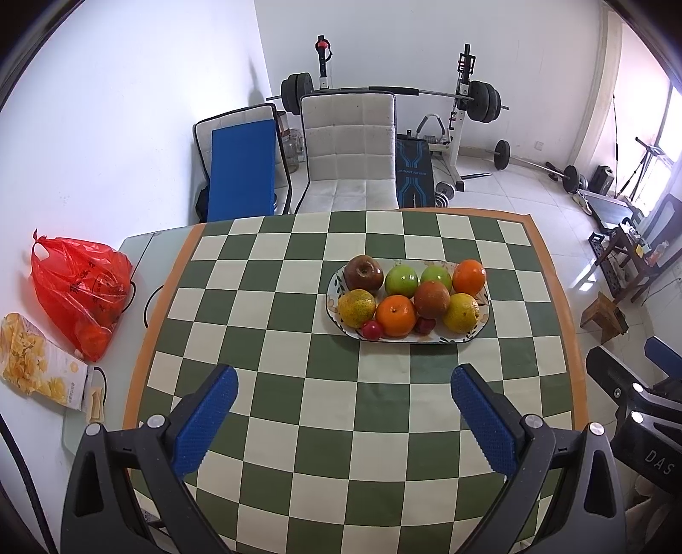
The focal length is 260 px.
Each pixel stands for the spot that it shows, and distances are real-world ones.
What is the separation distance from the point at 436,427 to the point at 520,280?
13.11 inches

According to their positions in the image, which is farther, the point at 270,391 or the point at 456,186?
the point at 456,186

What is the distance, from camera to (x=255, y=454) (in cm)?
31.5

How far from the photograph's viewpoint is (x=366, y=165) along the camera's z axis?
1.067 meters

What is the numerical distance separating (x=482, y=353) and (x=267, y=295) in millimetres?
388

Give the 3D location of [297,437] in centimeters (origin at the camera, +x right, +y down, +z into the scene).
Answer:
(-6.6, 21.4, 32.9)

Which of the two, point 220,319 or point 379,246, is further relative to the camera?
point 379,246

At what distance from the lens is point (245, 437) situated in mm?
329

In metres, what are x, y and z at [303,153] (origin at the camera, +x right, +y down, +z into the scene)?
(-0.339, -1.151, 2.000)

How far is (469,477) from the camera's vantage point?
10.70 inches

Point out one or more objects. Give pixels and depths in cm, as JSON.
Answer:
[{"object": "counter", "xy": [299, 425], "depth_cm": 33.9}, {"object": "oval plate", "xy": [484, 318], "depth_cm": 38.1}, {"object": "fruits", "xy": [405, 294], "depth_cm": 39.4}]

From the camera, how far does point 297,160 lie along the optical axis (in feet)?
6.582

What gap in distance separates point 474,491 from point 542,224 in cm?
196.5

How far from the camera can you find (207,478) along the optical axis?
28.8 centimetres

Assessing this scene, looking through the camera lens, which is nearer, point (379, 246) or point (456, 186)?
point (379, 246)

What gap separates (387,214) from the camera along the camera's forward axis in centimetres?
55.3

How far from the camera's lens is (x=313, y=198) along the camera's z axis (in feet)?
3.509

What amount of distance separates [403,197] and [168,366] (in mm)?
1457
